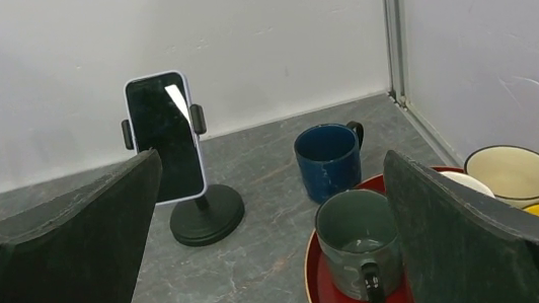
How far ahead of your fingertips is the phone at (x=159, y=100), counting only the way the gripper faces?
0.218 m
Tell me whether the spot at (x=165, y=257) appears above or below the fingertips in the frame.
Below
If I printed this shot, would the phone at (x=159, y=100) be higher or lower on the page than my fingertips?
Higher
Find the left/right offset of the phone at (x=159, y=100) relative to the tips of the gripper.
Left: 0.130 m
